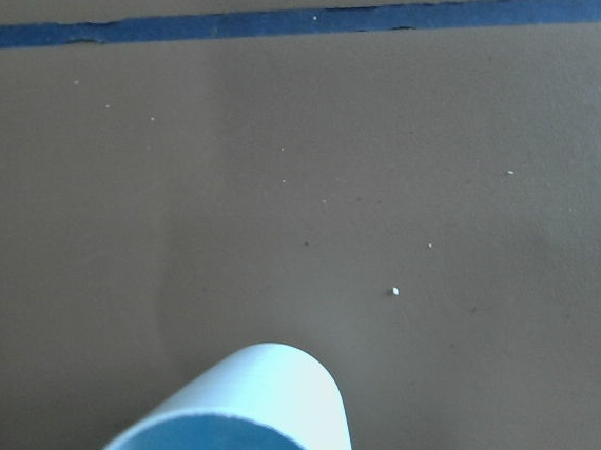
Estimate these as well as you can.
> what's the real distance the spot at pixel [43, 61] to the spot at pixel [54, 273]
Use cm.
9.2
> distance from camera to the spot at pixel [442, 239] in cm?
19.8
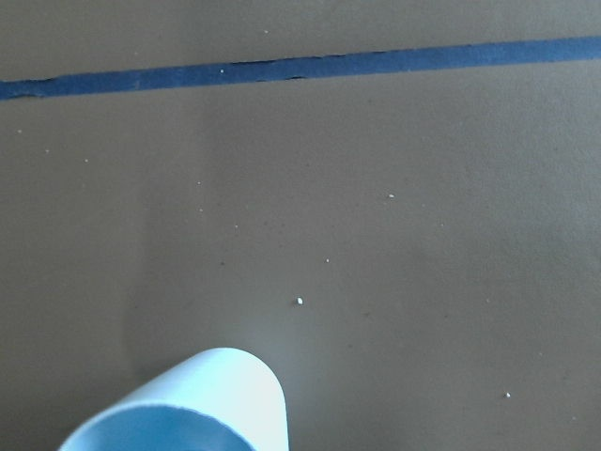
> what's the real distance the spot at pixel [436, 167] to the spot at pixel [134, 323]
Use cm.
16.4
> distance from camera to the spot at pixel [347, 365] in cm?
20.9
